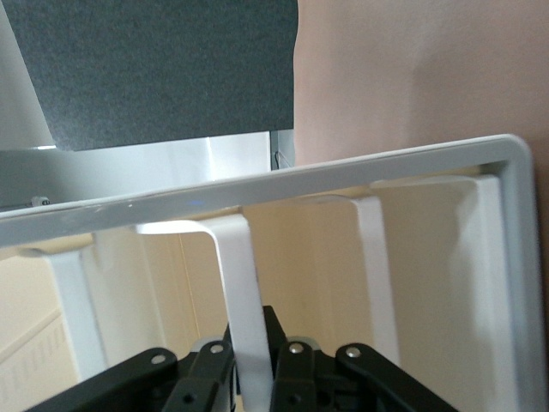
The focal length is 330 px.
Depth to pixel (149, 239), please. No need to be exact. Use a full sentence.
From the viewpoint of this photo, pixel (149, 239) is 0.20 m away.
What distance is pixel (408, 154) from the camera at? No need to be exact. Tell me briefly.
Along the camera's viewing axis, pixel (408, 154) is 0.15 m out.
Can you tell if the white handle bar @ (240, 292) is more than 0.067 m away from the camera? Answer yes or no.
Yes.
is the camera less than 0.21 m away from pixel (110, 375)
Answer yes or no.
Yes.
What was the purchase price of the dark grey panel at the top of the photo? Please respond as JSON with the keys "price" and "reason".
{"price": null, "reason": "The purchase price cannot be determined from the photo."}
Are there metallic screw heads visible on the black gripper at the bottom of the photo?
Yes, there are.
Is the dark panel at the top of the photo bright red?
No, the panel is dark grey.
